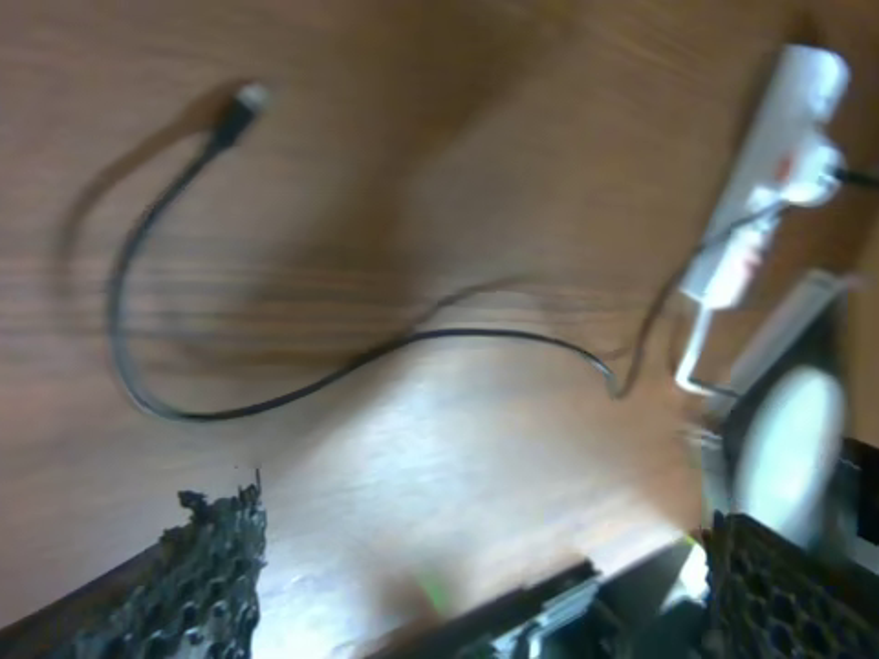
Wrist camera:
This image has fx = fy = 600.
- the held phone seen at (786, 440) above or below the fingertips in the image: above
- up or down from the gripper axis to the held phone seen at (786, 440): down
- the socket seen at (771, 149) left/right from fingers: 21 cm right
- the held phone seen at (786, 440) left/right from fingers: 9 cm right
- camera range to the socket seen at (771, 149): 44 cm
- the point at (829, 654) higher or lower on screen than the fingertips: lower
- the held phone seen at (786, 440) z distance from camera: 18 cm
